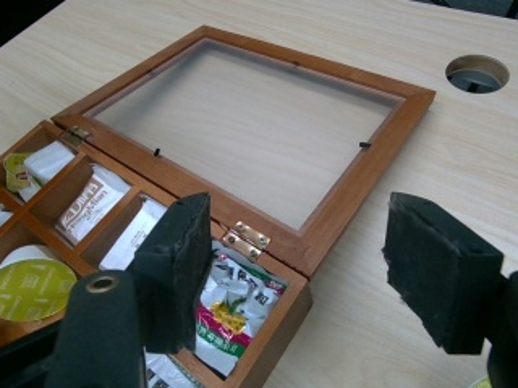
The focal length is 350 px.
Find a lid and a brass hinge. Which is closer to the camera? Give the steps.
Lid: pixel (243, 120), depth: about 32.1 cm
Brass hinge: pixel (248, 241), depth: about 20.0 cm
Comparison: 20.0 < 32.1
Closer to the camera: brass hinge
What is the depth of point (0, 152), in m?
0.357
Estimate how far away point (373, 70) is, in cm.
32.6
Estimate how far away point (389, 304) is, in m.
0.219
